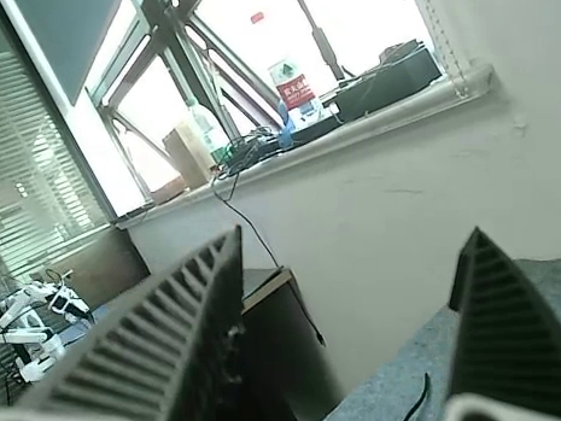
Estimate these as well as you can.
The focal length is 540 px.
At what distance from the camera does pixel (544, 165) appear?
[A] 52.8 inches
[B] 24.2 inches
[B]
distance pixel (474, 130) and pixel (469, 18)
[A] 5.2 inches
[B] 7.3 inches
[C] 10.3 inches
[A]
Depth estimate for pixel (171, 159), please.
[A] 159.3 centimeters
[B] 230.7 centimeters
[A]
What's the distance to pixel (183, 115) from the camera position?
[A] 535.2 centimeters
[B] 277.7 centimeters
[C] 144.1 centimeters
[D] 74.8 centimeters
[C]
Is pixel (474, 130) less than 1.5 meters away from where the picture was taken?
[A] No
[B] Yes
[B]
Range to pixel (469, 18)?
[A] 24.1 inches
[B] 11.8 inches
[A]
